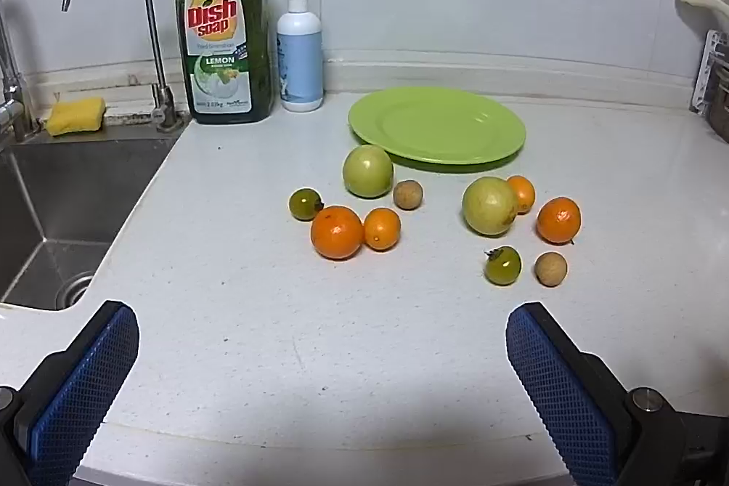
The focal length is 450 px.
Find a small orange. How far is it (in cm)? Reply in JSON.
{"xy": [337, 230], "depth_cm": 34.0}
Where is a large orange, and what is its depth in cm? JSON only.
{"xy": [559, 221], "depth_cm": 34.1}
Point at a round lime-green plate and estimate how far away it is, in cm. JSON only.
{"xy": [430, 126], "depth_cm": 55.1}
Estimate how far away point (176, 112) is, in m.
0.617
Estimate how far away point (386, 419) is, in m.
0.231
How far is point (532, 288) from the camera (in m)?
0.314
